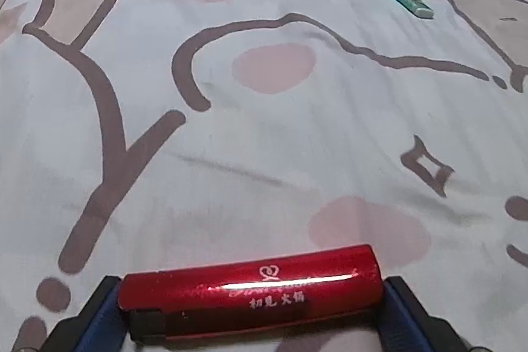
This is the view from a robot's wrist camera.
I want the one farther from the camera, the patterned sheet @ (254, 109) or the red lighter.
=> the patterned sheet
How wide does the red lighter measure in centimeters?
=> I'd put it at 2.1 centimetres.
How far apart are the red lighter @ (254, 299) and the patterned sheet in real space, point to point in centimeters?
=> Roughly 9.4 centimetres in a straight line.
